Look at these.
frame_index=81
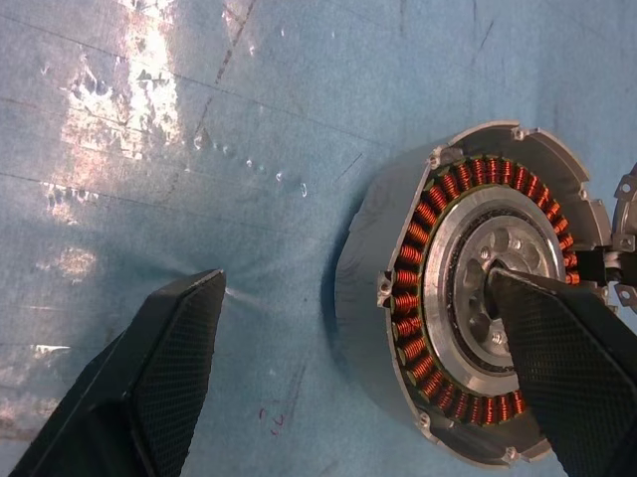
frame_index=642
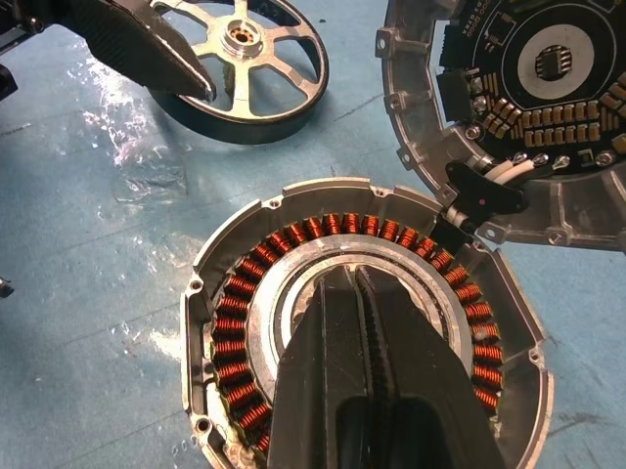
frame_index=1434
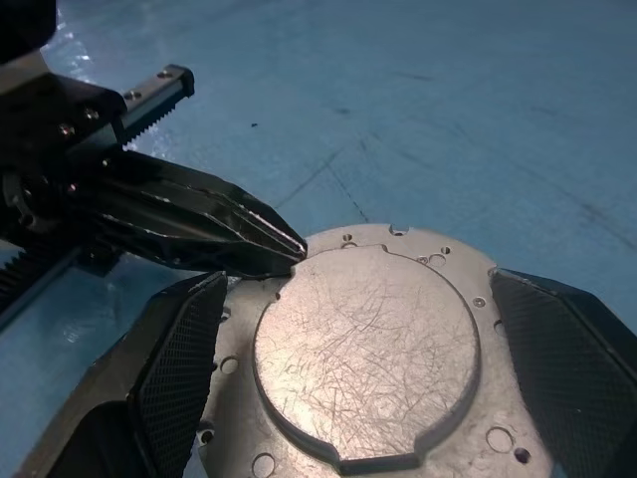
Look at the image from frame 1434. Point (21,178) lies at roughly 4.4 inches from the camera.
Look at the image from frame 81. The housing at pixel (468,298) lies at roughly 4.5 inches from the camera.
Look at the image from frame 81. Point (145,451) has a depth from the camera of 2.4 inches.
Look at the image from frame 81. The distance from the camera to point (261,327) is 4.5 inches.
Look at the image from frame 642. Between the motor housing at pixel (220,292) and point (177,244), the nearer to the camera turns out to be the motor housing at pixel (220,292).
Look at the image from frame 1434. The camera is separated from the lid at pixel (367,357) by 3.6 inches.
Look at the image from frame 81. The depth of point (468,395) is 4.5 inches.
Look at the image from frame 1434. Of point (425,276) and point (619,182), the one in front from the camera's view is point (425,276).
